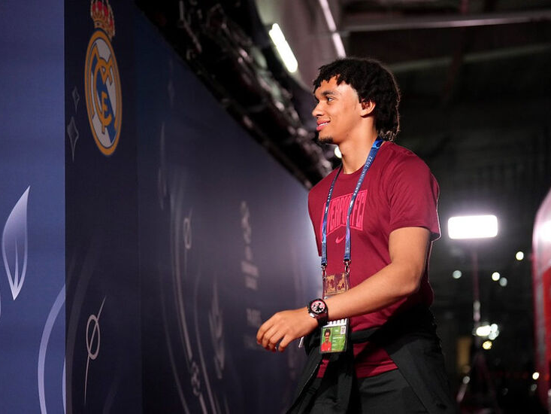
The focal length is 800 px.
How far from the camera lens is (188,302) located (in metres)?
5.03

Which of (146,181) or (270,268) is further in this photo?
(270,268)

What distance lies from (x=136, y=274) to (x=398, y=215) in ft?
7.19

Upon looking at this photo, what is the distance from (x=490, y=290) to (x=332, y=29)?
1490 centimetres

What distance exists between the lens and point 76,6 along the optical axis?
3.45 meters

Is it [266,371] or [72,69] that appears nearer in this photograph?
[72,69]

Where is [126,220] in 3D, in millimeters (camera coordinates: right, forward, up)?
(-742, 3982, -69)

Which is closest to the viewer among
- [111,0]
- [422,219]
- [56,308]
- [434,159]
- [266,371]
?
[422,219]

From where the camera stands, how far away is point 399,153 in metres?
2.40

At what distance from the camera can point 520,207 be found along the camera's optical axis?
66.8ft

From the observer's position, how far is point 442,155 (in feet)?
64.4

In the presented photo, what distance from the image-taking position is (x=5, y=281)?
316cm

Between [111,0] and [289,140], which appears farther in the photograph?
[289,140]

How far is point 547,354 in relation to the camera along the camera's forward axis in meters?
9.55

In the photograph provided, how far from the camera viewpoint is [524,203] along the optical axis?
20191 mm

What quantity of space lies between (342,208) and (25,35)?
169 cm

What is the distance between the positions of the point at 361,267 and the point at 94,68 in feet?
6.13

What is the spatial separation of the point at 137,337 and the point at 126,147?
3.18ft

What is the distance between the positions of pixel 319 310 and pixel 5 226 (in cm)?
164

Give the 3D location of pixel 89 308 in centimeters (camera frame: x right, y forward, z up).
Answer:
(-79, 339, -43)

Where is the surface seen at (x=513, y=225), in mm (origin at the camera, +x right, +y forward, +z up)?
(6182, 20707, -478)

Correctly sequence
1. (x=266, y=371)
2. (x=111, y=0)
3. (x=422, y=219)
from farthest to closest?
(x=266, y=371) → (x=111, y=0) → (x=422, y=219)

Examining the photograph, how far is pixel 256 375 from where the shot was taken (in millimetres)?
6742
